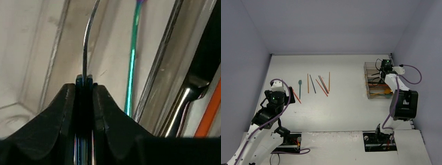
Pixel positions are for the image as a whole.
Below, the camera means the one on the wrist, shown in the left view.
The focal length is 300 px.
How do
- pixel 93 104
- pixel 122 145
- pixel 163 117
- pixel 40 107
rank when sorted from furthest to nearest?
1. pixel 40 107
2. pixel 163 117
3. pixel 93 104
4. pixel 122 145

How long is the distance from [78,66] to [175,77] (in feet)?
0.312

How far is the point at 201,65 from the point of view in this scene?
23.1 cm

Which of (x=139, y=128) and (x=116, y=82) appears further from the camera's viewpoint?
(x=116, y=82)

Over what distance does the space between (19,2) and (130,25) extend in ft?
0.452

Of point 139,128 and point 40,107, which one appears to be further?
point 40,107

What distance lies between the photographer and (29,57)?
0.321 metres

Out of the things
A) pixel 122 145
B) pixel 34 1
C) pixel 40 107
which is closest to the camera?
pixel 122 145

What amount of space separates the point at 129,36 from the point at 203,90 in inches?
2.98

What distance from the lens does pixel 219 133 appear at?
23.6cm

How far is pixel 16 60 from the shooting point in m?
0.331

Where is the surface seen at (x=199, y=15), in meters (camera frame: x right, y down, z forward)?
(0.067, -0.051, 0.225)

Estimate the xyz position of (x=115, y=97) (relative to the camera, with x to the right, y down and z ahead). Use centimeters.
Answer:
(0.4, 1.4, 27.6)

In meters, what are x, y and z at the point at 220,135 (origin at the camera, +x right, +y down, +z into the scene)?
(0.083, 0.039, 0.236)

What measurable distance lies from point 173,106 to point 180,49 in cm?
4.6

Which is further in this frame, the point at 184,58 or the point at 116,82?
the point at 116,82

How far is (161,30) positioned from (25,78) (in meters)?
0.167

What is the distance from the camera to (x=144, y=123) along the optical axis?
0.859 ft

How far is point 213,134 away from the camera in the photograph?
23.8cm

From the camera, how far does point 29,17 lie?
0.308m

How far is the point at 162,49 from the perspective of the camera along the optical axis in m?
0.186

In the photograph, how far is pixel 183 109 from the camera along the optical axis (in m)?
0.243

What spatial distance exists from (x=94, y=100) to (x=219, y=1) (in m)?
0.145
